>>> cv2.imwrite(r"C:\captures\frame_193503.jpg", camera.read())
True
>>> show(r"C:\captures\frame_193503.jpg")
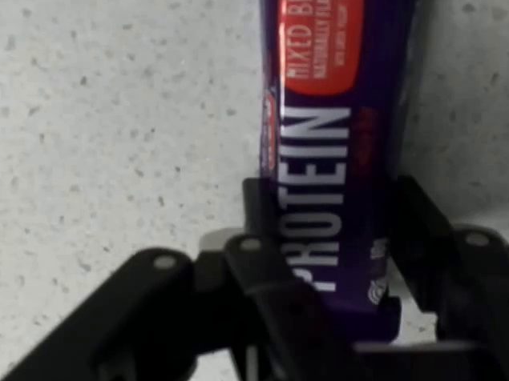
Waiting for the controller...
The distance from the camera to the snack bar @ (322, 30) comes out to 13 centimeters.
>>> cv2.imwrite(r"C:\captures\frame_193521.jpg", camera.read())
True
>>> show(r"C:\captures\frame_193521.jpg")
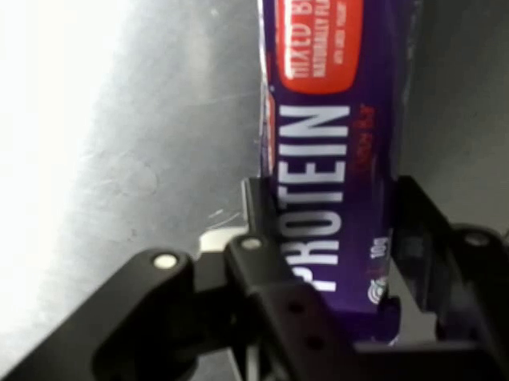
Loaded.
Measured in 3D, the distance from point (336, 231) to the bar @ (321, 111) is 3 centimeters.
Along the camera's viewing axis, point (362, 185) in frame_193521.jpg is 15 centimeters out.
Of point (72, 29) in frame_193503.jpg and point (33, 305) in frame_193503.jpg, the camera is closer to point (72, 29) in frame_193503.jpg.
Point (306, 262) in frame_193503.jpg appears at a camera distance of 16 centimeters.
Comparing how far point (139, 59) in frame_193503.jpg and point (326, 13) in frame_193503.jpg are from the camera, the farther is point (139, 59) in frame_193503.jpg.
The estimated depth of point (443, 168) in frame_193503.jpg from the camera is 17 centimeters.
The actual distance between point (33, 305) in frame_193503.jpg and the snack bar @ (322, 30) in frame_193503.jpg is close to 14 centimeters.
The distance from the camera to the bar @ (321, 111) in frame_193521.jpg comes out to 14 centimeters.
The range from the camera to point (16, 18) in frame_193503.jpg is 15 centimeters.
